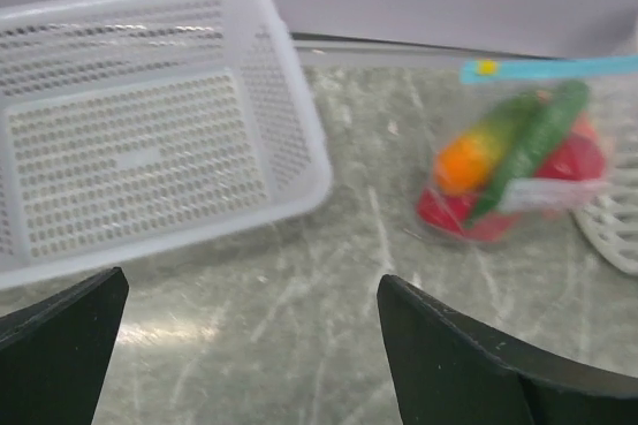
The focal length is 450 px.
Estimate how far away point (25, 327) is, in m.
0.093
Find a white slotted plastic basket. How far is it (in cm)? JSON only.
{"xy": [99, 130], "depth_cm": 51.7}
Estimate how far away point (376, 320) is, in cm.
49.6
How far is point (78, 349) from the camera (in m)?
0.114
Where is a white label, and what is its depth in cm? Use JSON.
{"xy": [526, 194], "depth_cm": 40.7}
